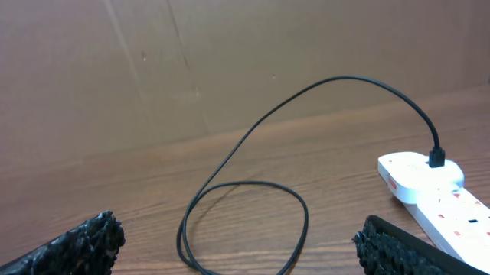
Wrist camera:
- the narrow white power strip located at 436,202 horizontal side vs hand: right
